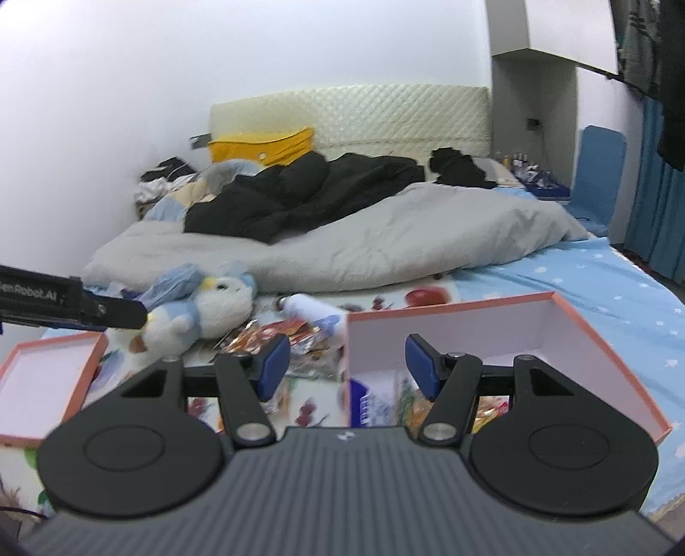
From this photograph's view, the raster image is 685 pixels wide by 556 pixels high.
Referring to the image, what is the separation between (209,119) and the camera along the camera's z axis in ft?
6.11

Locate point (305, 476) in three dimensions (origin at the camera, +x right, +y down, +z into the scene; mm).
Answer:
(-7, 35, 44)

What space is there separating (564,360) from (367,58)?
77.57 inches

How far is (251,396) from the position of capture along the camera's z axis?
69mm

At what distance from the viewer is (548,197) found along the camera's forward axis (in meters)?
1.61

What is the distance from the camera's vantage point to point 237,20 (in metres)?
1.56

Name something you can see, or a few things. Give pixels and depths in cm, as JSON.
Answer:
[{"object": "pink-edged box", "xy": [471, 337], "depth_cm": 45.4}, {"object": "white bottle", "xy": [312, 310], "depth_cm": 55.7}, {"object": "plush penguin", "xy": [201, 307], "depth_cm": 52.3}]

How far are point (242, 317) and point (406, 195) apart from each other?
1.923ft

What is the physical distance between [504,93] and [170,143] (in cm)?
235.4

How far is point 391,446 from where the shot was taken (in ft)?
0.17

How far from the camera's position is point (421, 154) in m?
1.88

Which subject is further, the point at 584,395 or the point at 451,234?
the point at 451,234

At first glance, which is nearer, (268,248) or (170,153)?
(268,248)

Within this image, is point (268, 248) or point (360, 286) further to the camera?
point (268, 248)

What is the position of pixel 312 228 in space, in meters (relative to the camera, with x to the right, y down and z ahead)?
(-0.092, -0.097, 0.838)

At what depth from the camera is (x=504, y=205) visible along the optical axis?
76.8cm

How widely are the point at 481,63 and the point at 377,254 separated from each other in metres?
1.86

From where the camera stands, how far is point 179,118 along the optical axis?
1.84 m
